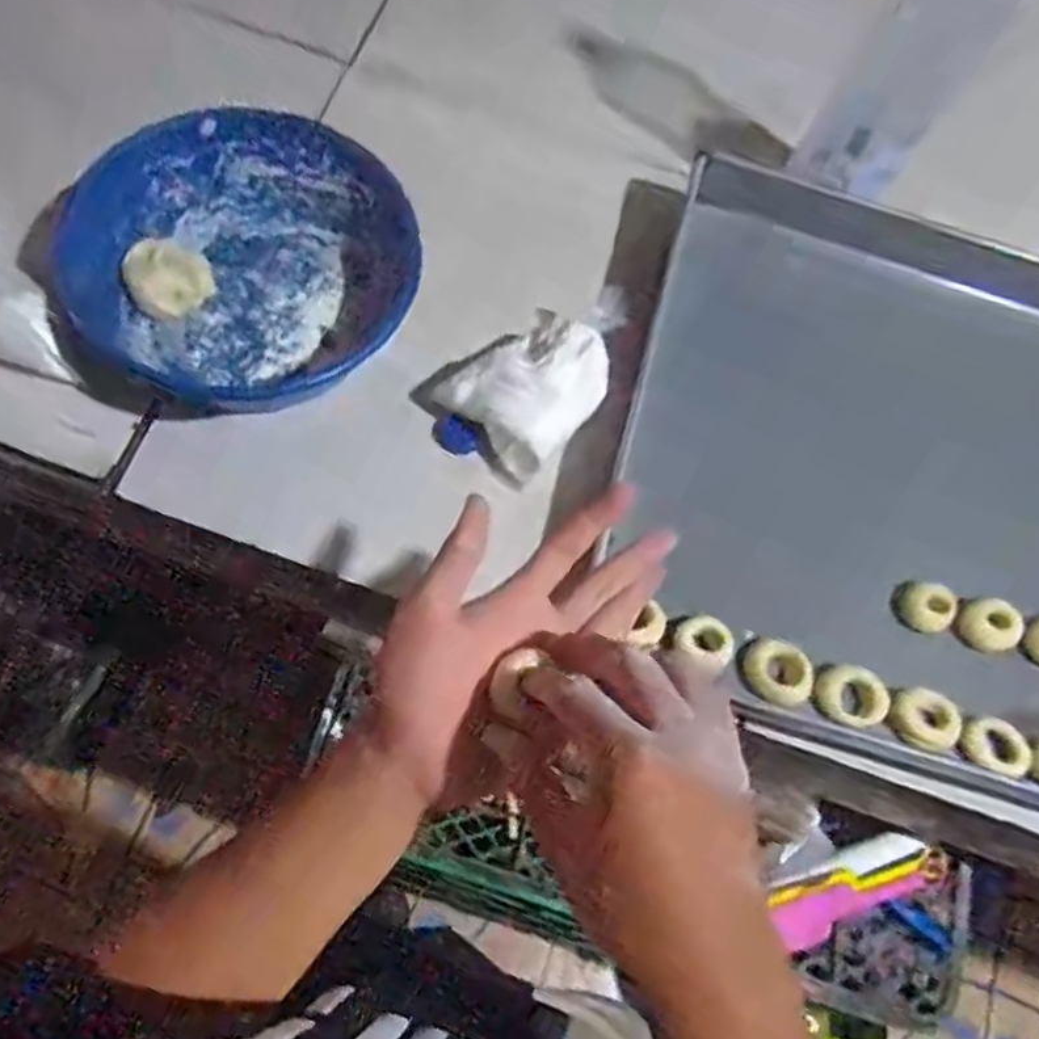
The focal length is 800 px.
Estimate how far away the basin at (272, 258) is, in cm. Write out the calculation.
Endpoints: (46, 261), (422, 261)
True span ≈ 29.9 cm
Span in pixels = 422 − 46 = 376 px
Distance from the camera = focal length × true span ÷ span in pixels = 800 × 29.9 ÷ 376 = 63.6 cm
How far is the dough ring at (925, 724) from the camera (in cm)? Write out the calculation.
Endpoints: (890, 706), (961, 732)
True span ≈ 5.5 cm
Span in pixels = √((961 − 890)² + (732 − 706)²) = 76 px
Distance from the camera = focal length × true span ÷ span in pixels = 800 × 5.5 ÷ 76 = 57.9 cm
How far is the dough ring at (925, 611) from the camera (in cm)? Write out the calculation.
Endpoints: (891, 606), (958, 606)
True span ≈ 5.2 cm
Span in pixels = 958 − 891 = 67 px
Distance from the camera = focal length × true span ÷ span in pixels = 800 × 5.2 ÷ 67 = 62.1 cm
